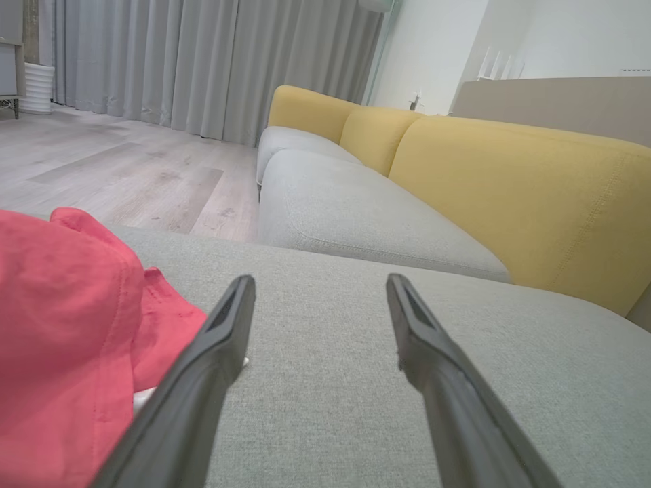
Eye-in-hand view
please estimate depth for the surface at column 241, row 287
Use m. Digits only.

0.095

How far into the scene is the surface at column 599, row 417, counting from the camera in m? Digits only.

0.273

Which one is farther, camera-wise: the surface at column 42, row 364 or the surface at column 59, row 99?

surface at column 59, row 99

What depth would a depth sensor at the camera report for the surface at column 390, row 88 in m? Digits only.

2.795

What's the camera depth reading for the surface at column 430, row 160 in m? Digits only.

1.344

